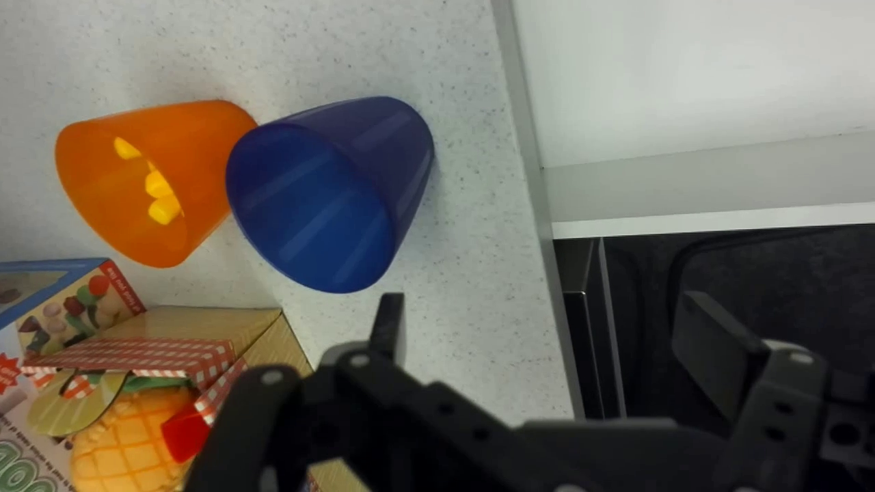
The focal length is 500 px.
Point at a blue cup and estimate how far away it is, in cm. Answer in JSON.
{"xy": [329, 166], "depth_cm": 25.7}
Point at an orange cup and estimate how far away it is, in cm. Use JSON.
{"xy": [180, 137], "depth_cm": 23.3}
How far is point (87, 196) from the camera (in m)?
0.25
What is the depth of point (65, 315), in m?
0.38
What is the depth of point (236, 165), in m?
0.20
